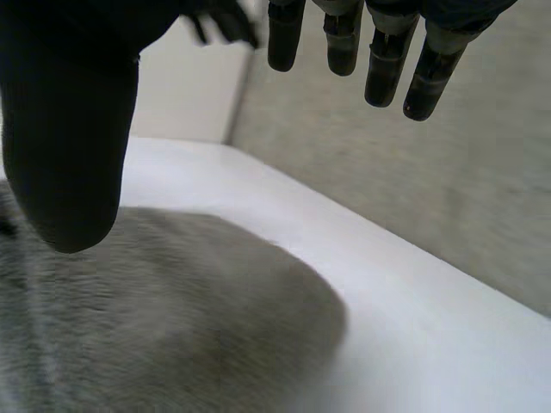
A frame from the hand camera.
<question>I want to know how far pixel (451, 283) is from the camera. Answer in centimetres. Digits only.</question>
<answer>51.8</answer>
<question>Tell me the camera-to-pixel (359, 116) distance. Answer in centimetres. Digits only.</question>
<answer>68.7</answer>
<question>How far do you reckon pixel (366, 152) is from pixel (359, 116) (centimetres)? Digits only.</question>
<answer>7.5</answer>
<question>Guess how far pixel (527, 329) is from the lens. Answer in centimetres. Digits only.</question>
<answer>45.4</answer>
